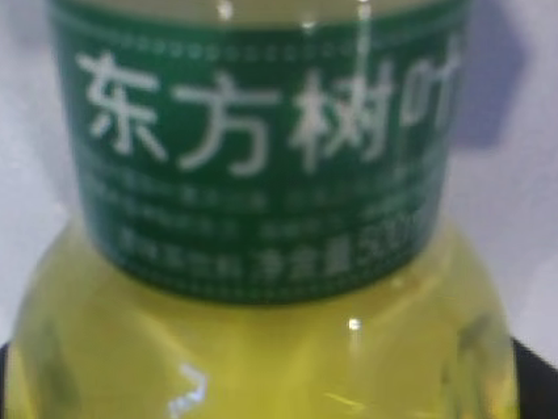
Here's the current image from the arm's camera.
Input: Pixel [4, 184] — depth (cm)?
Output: Approx. 11.1cm.
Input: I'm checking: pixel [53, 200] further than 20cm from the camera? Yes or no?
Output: No.
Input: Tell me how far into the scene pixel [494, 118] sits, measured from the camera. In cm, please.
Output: Approx. 10.9cm.
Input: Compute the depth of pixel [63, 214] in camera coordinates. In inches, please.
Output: Approx. 4.6in.
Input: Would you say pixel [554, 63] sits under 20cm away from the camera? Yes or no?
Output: Yes.
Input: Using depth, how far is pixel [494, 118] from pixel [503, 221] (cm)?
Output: Approx. 2.3cm.
